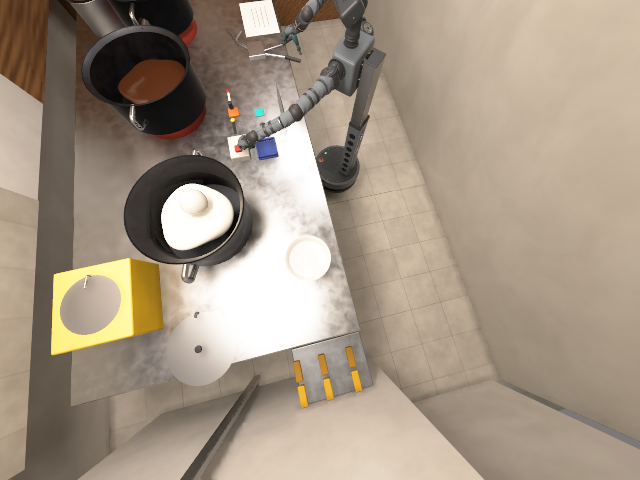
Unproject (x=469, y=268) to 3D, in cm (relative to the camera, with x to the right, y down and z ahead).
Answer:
(136.7, 26.1, 205.3)

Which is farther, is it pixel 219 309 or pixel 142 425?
pixel 142 425

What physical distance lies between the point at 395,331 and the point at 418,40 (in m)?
2.67

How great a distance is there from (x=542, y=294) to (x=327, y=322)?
4.664 ft

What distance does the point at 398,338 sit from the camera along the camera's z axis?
2041 millimetres

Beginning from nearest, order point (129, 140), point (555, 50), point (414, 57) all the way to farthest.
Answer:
point (555, 50), point (129, 140), point (414, 57)

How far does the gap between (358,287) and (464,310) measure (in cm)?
102.1

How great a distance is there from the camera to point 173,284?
4.129ft

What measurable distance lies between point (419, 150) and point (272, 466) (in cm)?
270.3

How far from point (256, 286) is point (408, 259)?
61.36 inches

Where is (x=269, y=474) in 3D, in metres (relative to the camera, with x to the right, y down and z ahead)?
(-0.198, 0.919, 0.880)

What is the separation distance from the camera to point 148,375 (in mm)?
1147

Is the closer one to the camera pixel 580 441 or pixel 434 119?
pixel 580 441

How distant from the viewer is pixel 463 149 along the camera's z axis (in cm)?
182.2

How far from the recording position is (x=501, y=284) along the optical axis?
68.89 inches

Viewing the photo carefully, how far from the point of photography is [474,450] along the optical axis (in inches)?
51.03

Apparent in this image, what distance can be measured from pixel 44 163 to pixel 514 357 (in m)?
4.00

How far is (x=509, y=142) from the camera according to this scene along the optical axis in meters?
1.45

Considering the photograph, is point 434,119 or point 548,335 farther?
point 434,119

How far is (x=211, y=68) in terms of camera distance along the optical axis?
1.63 meters

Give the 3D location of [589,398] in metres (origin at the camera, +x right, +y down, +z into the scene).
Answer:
(1.585, 0.932, 1.321)

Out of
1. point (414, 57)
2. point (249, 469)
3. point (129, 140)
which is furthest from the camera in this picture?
point (414, 57)

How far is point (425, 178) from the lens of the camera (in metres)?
2.40
